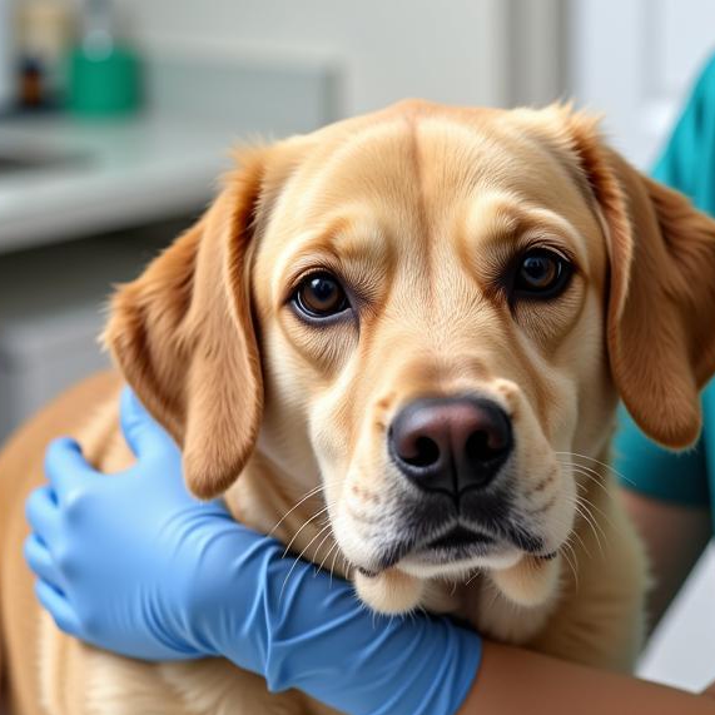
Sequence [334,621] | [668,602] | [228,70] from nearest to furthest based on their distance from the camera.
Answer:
[334,621]
[668,602]
[228,70]

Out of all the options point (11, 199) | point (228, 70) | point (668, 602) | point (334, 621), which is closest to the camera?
point (334, 621)

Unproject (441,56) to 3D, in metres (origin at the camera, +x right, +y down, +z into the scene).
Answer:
(0.13, -0.46, 2.50)

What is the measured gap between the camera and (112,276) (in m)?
2.56

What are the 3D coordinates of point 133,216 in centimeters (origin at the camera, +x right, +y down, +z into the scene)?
(-33, -21, 243)

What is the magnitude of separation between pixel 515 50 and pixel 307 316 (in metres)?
1.60

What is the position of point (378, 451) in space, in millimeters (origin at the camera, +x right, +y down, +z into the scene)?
(11, 48, 827)

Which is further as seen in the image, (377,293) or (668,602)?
(668,602)

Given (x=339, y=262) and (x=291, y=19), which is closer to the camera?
(x=339, y=262)

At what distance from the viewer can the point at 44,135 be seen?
2753 mm

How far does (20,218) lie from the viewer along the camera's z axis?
2.28 m

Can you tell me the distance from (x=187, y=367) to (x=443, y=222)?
6.9 inches

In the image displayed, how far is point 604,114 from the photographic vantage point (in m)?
1.03

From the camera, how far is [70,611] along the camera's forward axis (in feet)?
3.16

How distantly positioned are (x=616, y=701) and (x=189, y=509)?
0.27 m

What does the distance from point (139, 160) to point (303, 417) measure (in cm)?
167

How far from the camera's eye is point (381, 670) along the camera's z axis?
87cm

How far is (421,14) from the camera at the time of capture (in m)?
2.51

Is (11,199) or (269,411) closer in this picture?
(269,411)

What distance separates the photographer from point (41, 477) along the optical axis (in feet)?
3.83

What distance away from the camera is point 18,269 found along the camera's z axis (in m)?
2.59

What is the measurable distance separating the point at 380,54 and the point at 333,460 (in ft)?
5.80

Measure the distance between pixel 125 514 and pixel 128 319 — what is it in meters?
0.12
